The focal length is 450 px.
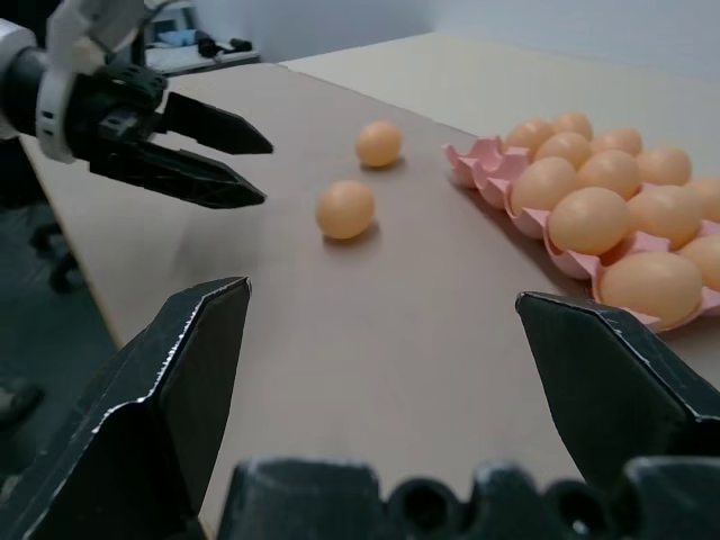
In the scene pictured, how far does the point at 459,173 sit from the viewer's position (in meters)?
0.363

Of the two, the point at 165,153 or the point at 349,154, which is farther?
the point at 349,154

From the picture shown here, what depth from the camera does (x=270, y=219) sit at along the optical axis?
0.343 m

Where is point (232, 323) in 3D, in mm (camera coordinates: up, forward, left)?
(-11, 87, 24)

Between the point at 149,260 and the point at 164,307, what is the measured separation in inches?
10.05

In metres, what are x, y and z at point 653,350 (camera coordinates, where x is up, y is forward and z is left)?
(-0.012, 0.066, -0.045)

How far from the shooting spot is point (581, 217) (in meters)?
0.244

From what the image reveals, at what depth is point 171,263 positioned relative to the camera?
30.0cm

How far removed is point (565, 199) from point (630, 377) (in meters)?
0.219

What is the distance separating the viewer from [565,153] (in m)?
0.320

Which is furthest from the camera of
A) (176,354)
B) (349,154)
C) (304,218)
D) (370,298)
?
(349,154)

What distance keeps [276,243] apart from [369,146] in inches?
5.44

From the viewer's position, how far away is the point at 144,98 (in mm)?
251

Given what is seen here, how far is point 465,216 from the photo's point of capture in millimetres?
340

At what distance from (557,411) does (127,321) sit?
0.781ft

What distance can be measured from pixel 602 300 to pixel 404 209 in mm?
163

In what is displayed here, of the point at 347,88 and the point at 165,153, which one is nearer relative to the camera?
the point at 165,153

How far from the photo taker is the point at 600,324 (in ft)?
0.239

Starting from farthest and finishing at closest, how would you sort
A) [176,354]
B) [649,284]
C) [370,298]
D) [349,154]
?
[349,154], [370,298], [649,284], [176,354]

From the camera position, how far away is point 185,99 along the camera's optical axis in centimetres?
29.2

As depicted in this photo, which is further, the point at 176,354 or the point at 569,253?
the point at 569,253

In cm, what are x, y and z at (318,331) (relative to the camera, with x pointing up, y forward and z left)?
(-3.4, 24.4, 1.9)

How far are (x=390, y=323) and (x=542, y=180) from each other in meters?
0.138
